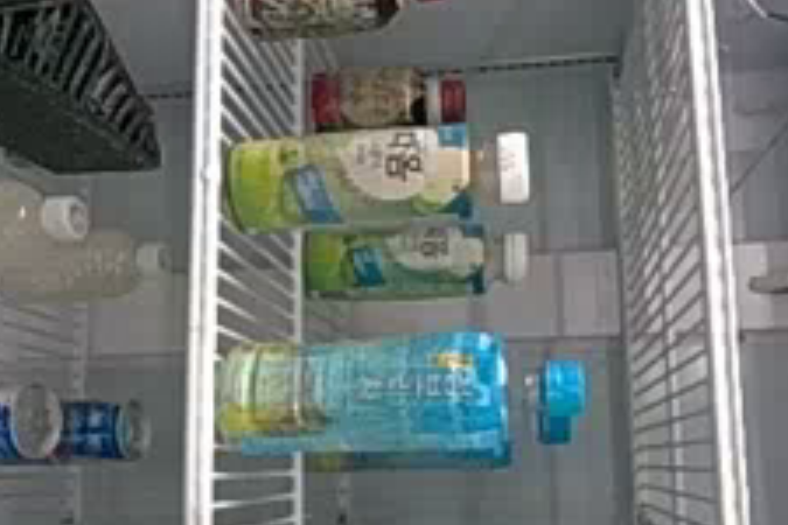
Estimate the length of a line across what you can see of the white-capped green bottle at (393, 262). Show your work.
Actual size ≈ 17.2 cm
Opposite edges: (306, 262), (527, 262)
Size in pixels = 527 - 306 = 221 px
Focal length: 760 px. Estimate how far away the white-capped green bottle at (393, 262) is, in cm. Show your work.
Depth = focal length * actual size / size in pixels = 760 * 17.2 / 221 = 59.1 cm
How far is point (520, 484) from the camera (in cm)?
73.4
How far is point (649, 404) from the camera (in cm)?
67.9
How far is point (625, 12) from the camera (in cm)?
67.0
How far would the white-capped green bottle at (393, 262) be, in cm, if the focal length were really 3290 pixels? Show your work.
Depth = focal length * actual size / size in pixels = 3290 * 17.2 / 221 = 256.1 cm
